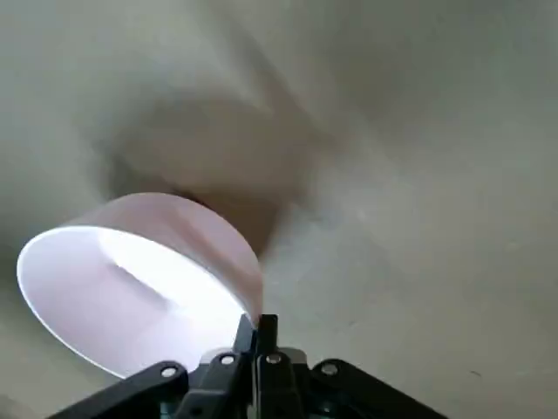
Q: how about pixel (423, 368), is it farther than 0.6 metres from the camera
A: Nope
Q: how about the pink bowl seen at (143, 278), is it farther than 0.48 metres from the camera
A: Nope
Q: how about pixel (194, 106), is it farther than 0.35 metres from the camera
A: Nope
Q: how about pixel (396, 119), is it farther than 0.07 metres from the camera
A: Yep
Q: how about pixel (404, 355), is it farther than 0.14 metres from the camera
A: Yep
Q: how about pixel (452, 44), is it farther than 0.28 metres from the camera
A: Nope
